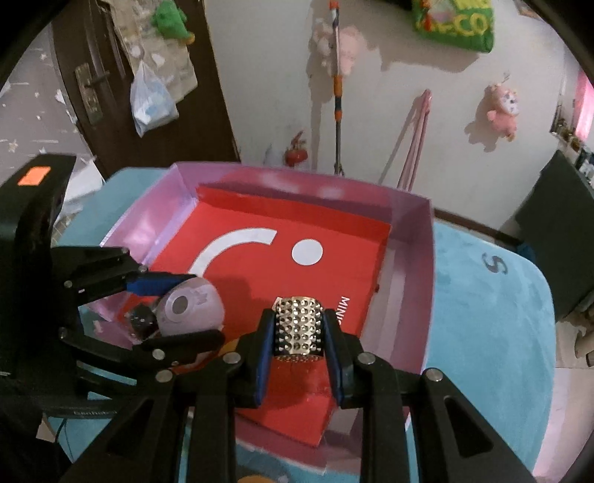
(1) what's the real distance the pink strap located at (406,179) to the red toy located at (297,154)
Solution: Around 23.4in.
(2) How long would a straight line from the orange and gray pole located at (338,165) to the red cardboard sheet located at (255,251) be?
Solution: Around 35.6in.
